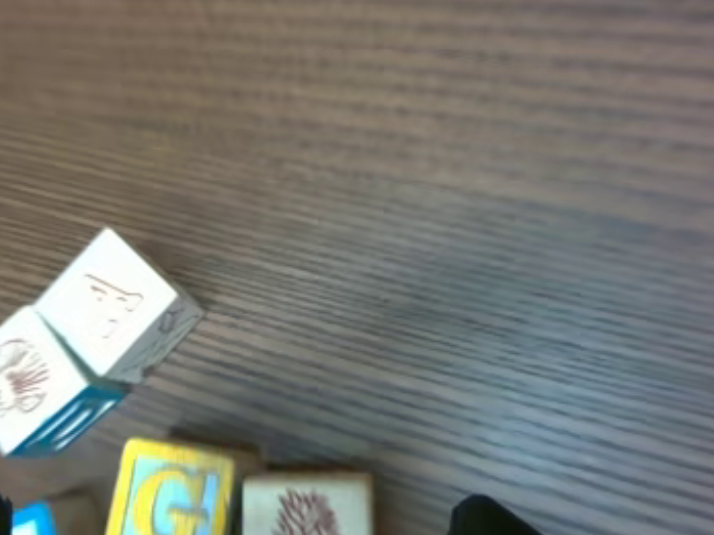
| range to pixel column 95, row 19 | 231 mm |
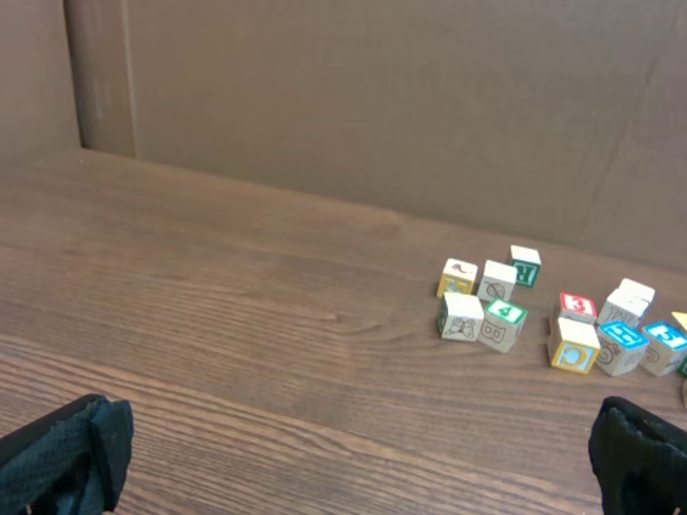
| range to pixel column 103, row 209 | 535 mm |
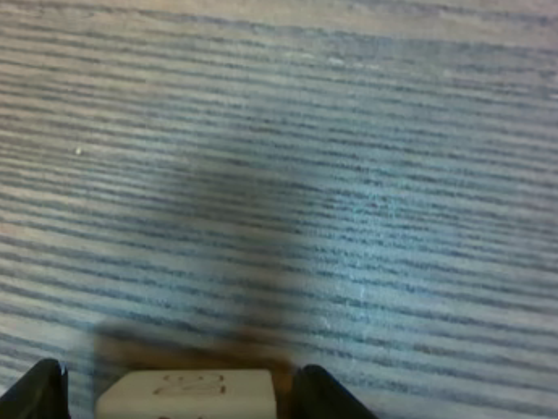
| range to pixel column 80, row 89 | 122 mm |
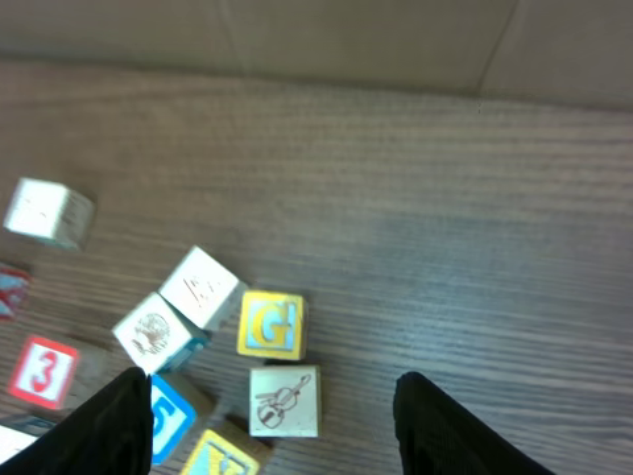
| range to pixel column 580, row 106 | 254 mm |
